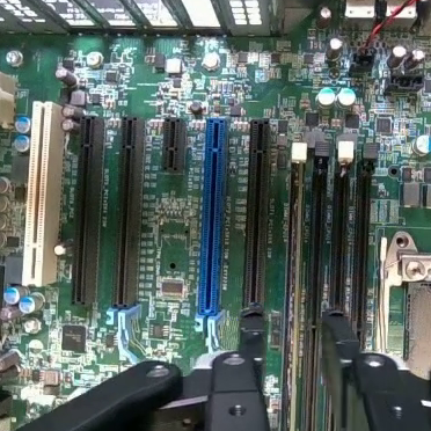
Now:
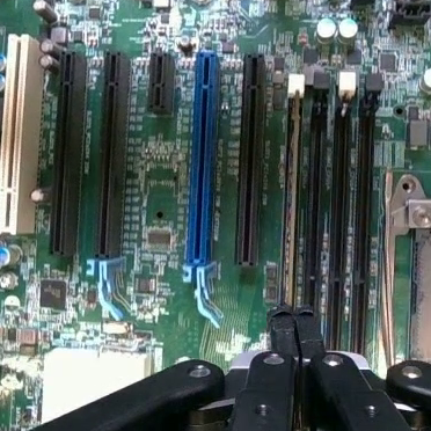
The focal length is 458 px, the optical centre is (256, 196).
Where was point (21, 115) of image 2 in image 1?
[45, 175]
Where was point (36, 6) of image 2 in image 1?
[58, 74]
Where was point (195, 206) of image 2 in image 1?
[205, 258]
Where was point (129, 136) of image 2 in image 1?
[143, 192]
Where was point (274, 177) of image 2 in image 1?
[278, 232]
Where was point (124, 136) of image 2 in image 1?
[139, 192]
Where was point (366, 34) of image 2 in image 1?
[364, 99]
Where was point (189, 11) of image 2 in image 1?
[199, 76]
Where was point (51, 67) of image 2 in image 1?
[72, 130]
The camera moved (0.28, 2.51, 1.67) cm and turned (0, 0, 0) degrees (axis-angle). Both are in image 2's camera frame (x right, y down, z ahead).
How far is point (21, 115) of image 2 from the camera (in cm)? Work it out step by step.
Same point in image 1: (45, 175)
Lens distortion: small
Corrected for the turn = (45, 175) rotated by (0, 0, 0) degrees = (45, 175)
Parallax in y = 175 − 115 = 60 px
Pixels from centre = 175 − 196 = -21 px
Depth = (focal length × move down − pixels from centre × move ahead) ÷ parallax = (458 × 2.51 − (-21) × 1.67) ÷ 60 = (1149.58 − (-35.07)) ÷ 60 = 1184.65 ÷ 60 = 19.7 cm
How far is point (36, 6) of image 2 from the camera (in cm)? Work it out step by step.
Same point in image 1: (58, 74)
Lens distortion: small
Corrected for the turn = (58, 74) rotated by (0, 0, 0) degrees = (58, 74)
Parallax in y = 74 − 6 = 68 px
Pixels from centre = 74 − 196 = -122 px
Depth = (focal length × move down − pixels from centre × move ahead) ÷ parallax = (458 × 2.51 − (-122) × 1.67) ÷ 68 = (1149.58 − (-203.74)) ÷ 68 = 1353.32 ÷ 68 = 19.9 cm
